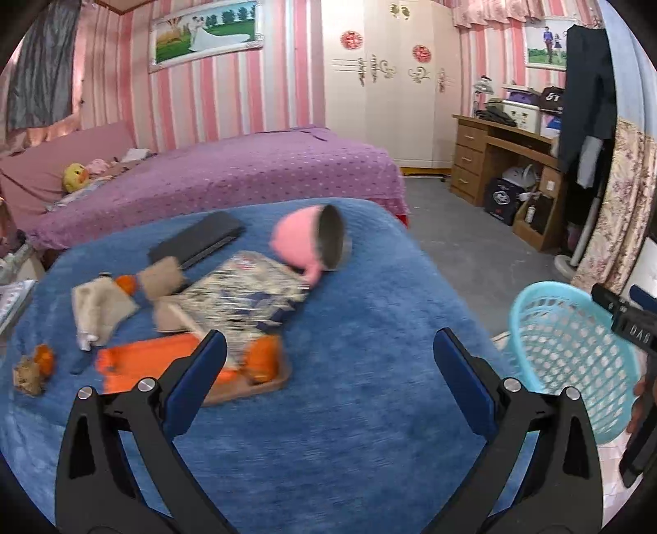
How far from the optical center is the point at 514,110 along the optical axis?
1.364 meters

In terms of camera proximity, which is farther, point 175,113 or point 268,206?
point 175,113

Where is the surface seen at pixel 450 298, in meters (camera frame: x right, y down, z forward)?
(0.133, 0.040, 0.253)

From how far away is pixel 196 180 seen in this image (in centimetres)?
87.2

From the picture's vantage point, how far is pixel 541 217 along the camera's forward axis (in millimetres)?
1204

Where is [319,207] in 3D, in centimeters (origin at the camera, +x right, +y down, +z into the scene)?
(-0.9, -5.8, 27.1)

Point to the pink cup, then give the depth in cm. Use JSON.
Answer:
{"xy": [308, 242], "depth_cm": 26.2}

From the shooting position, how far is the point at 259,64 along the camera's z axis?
205.7 cm

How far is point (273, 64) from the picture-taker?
6.867 ft

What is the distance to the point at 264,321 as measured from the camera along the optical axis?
215 millimetres

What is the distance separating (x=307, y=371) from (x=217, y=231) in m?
0.261

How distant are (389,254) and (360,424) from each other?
0.214 metres

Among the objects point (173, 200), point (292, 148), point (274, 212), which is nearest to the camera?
point (274, 212)

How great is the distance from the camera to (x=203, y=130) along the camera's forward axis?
230.4 cm

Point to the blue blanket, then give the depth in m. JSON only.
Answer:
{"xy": [349, 410], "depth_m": 0.161}

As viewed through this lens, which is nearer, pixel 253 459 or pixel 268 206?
pixel 253 459

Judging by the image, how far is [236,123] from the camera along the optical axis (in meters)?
2.375

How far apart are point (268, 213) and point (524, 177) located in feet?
6.168

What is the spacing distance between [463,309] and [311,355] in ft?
0.538
